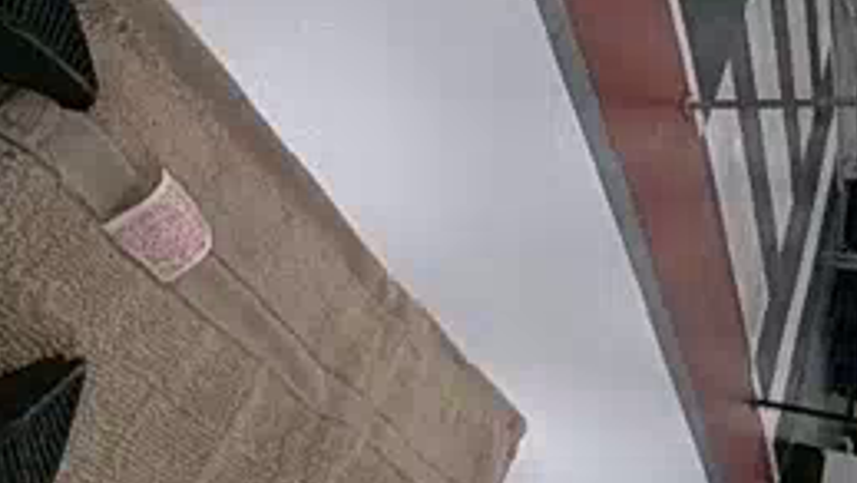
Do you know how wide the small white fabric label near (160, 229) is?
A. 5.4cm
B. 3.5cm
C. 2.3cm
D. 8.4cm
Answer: C.
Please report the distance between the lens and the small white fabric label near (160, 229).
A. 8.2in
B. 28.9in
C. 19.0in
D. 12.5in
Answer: A.
